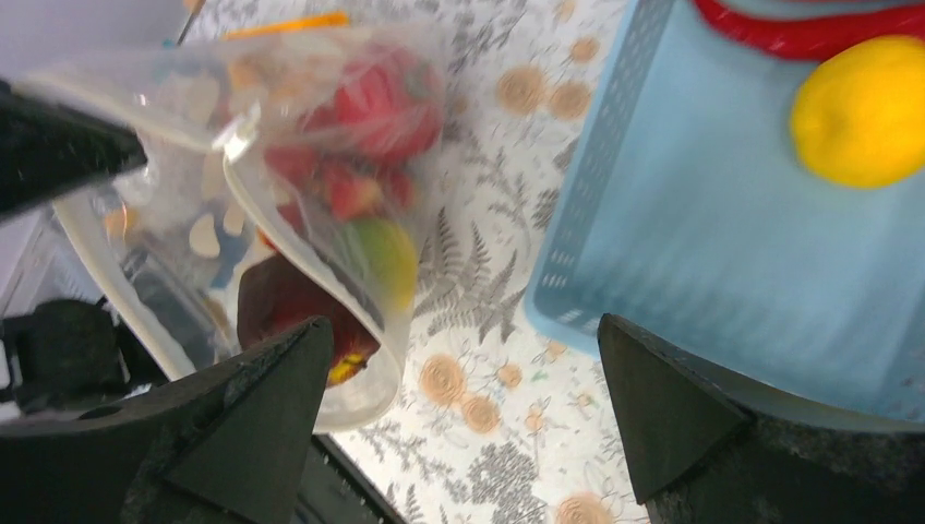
Query: How much do the fingers need to go left or right to get in line with the red chili at <811, 38>? Answer in a sentence.
Result: Compared with the fingertips, the red chili at <811, 38> sits off to the side by 20.4 cm to the right.
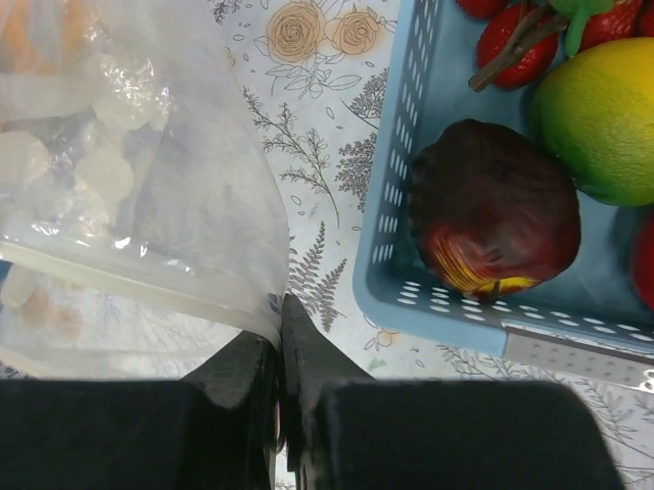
Query: How much do the fingers need to go left or right to get in line with the food at <495, 218>? Answer in a sentence.
Result: Compared with the fingertips, the food at <495, 218> sits off to the side by 9.0 cm to the right.
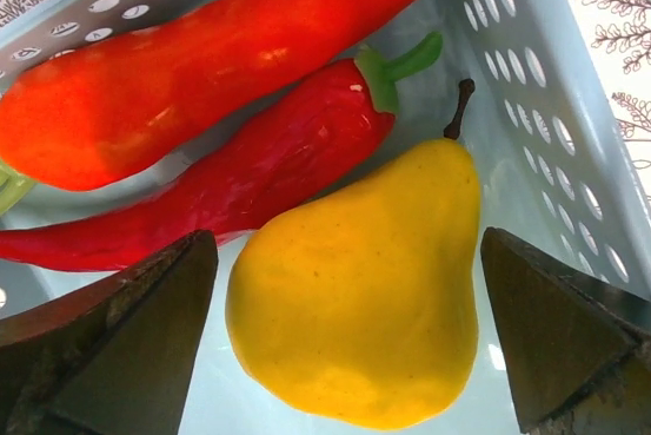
Query: How much do the fingers need to go left or right to get in line with the yellow pear at <351, 317>? Answer in a sentence.
Result: Compared with the fingertips, the yellow pear at <351, 317> sits off to the side by 0.1 cm to the right.
